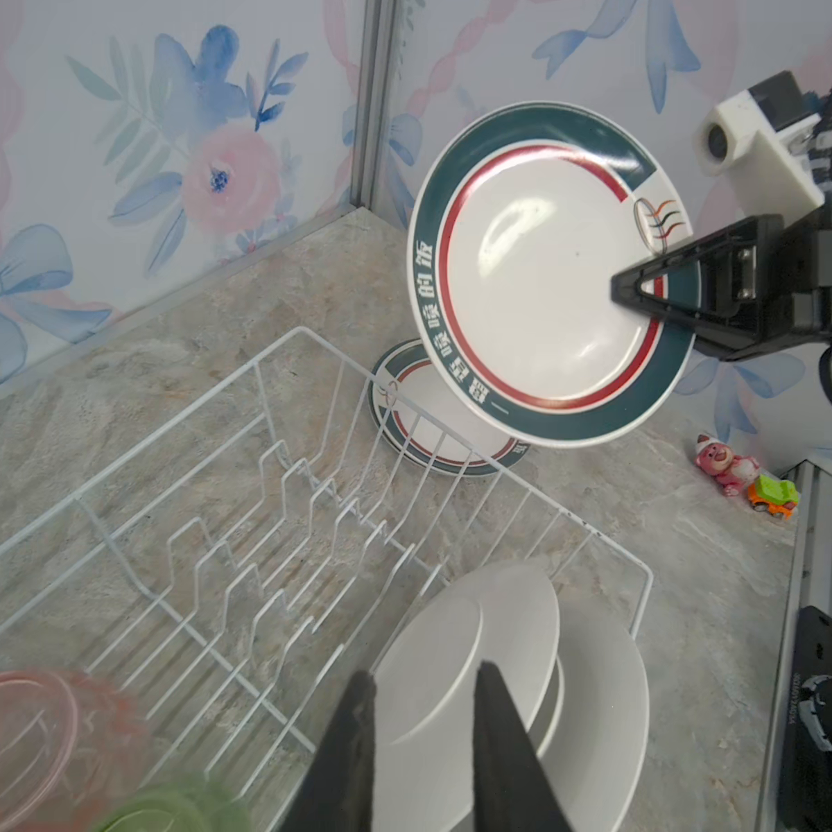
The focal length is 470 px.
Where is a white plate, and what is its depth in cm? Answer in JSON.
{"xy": [538, 188], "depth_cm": 27.0}
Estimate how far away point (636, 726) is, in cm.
22.4
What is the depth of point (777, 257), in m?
0.253
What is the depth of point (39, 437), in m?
0.415
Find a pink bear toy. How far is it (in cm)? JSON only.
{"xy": [732, 469], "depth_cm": 52.5}
